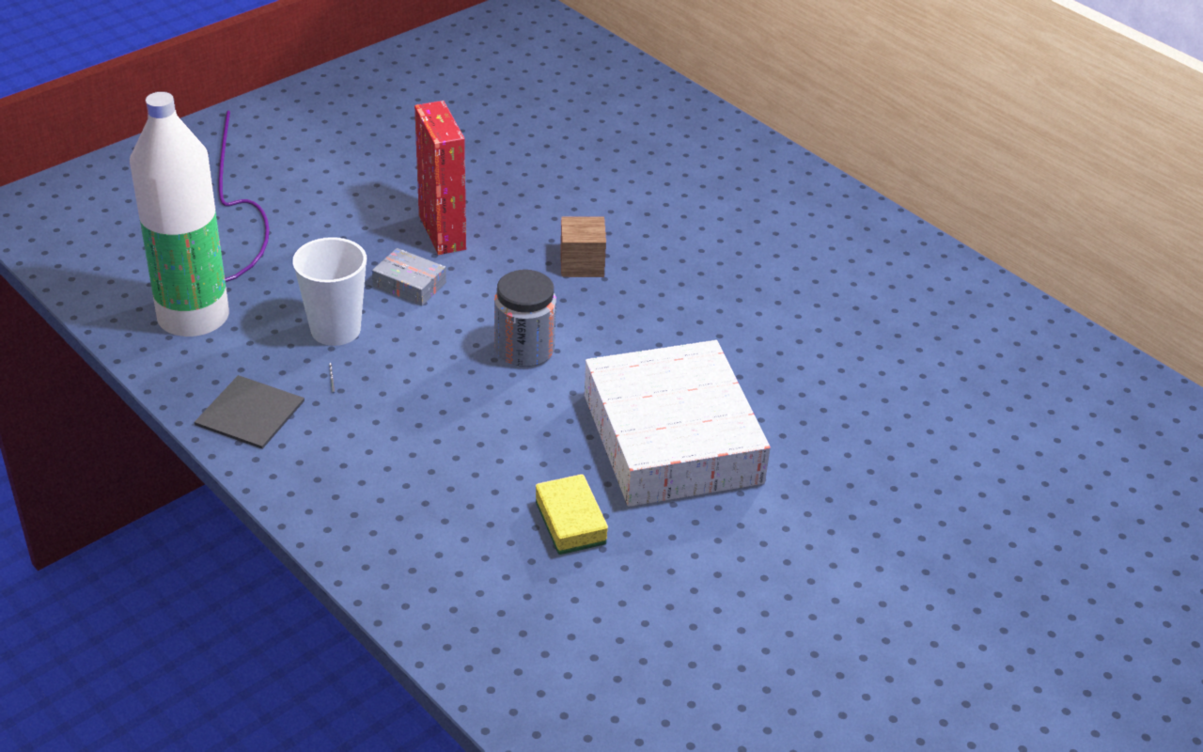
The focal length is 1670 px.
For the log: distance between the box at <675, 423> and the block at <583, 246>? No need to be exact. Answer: 35 centimetres
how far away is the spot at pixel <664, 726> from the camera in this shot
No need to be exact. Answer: 163 centimetres
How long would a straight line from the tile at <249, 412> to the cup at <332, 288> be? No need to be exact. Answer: 17 centimetres
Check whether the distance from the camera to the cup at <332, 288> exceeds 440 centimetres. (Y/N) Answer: N
